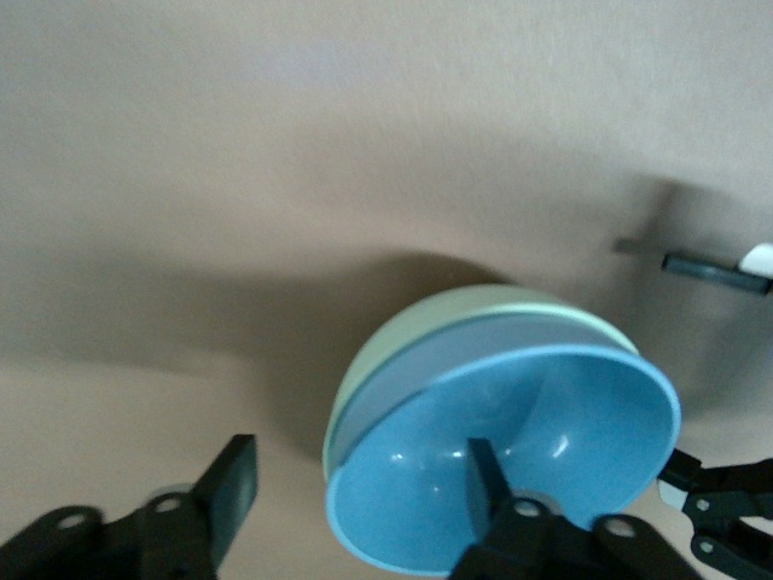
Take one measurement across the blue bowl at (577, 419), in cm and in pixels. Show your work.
True size ≈ 11.9 cm
Edges: (327, 490), (666, 378)
Size in pixels = √((666 − 327)² + (490 − 378)²) = 357 px
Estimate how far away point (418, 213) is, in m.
0.194
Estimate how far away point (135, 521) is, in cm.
11.2
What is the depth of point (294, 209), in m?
0.187
